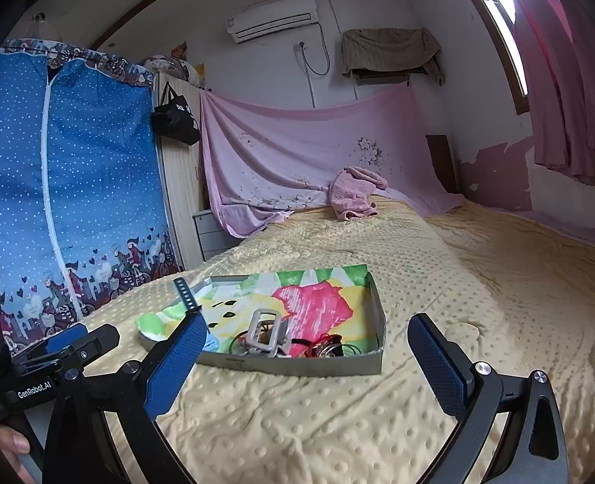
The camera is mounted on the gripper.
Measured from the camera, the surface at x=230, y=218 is 1.506 meters away.
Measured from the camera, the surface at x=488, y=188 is 1.133 meters away.
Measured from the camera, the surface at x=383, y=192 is 1.307 meters away.
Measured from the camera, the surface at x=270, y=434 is 0.171 meters away.
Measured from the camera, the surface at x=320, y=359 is 0.226 meters away.
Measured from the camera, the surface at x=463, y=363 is 0.062 meters away.
